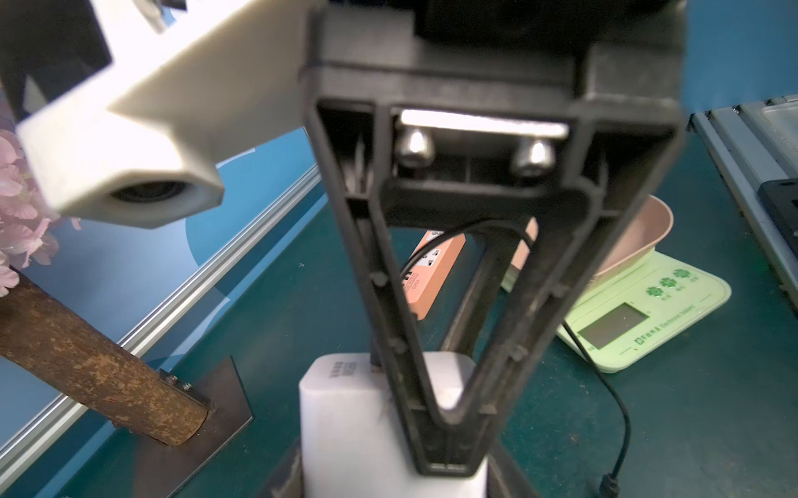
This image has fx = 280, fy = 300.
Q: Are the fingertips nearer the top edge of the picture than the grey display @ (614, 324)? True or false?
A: False
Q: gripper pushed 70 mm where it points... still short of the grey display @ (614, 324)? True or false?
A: true
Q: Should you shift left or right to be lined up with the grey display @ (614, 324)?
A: Right!
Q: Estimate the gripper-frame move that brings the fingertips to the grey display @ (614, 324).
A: Right 190 mm / down 59 mm / forward 132 mm
